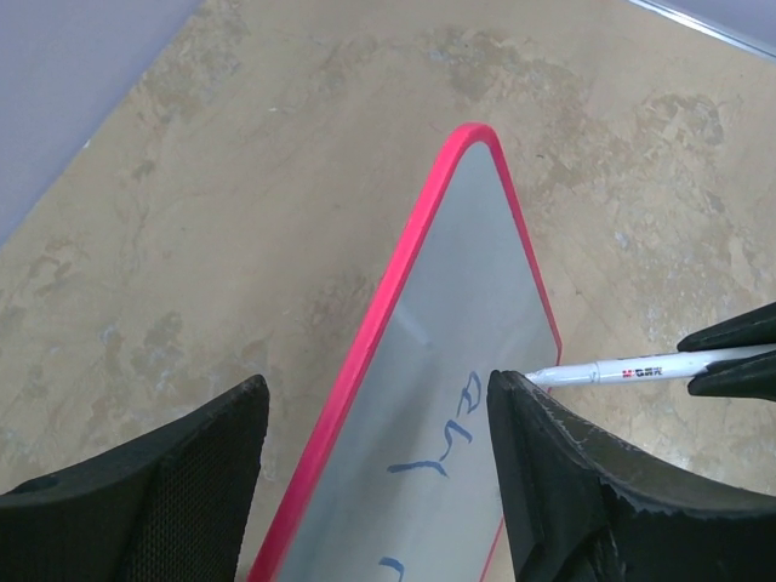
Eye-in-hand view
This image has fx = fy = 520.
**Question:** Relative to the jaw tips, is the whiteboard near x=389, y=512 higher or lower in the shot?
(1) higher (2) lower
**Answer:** 2

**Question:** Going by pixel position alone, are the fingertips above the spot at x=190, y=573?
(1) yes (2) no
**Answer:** 1

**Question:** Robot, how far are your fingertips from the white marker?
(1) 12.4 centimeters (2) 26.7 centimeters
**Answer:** 1

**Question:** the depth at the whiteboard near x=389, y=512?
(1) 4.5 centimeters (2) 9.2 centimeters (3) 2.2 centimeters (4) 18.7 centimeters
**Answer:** 4

